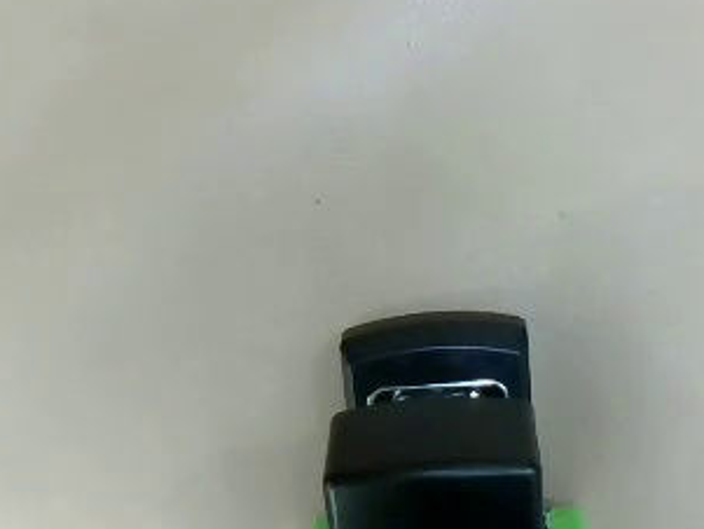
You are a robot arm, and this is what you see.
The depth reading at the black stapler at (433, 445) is 11.0 cm.
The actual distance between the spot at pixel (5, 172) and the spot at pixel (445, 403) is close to 9.6 cm.
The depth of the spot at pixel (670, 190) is 14.2 cm.
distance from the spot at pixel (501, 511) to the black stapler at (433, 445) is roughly 1.3 cm
